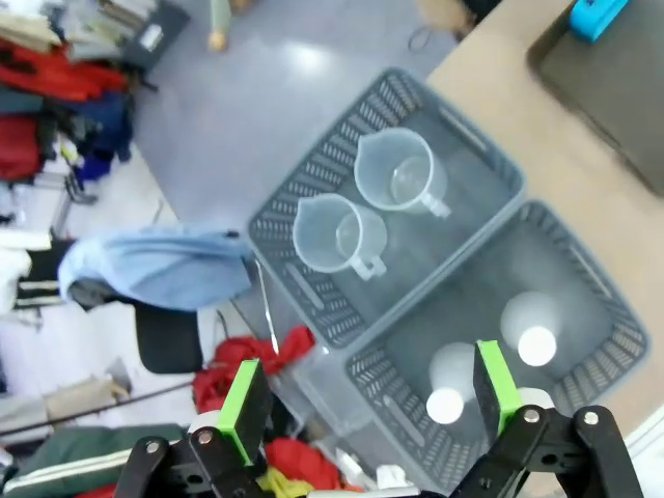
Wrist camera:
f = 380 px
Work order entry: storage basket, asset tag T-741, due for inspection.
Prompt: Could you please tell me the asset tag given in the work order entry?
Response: T-741

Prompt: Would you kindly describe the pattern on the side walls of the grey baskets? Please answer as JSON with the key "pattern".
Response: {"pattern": "rows of small slots"}

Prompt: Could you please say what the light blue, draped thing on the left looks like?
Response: It looks like a piece of light blue fabric or clothing.

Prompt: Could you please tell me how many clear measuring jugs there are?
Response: Two jugs

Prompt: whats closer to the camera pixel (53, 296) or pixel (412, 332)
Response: pixel (412, 332)

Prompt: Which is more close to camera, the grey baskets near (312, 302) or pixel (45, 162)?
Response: grey baskets near (312, 302)

